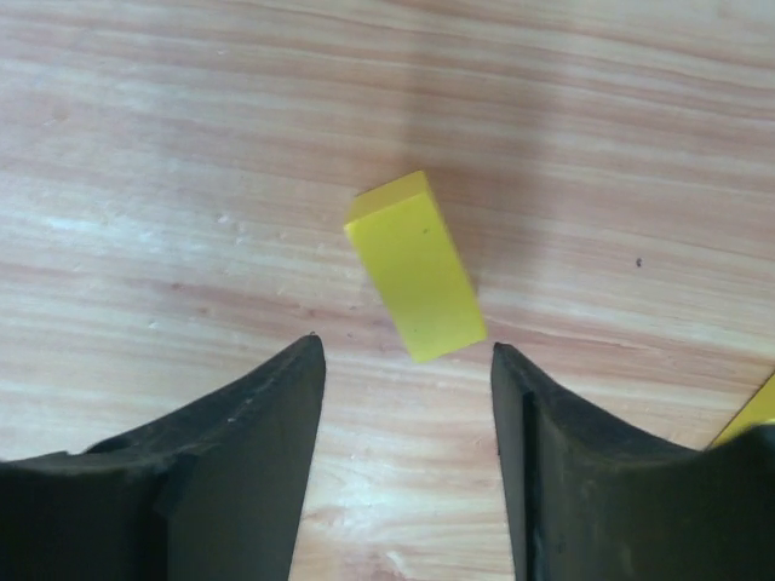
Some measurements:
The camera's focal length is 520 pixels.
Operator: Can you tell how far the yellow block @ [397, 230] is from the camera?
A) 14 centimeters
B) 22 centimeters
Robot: A
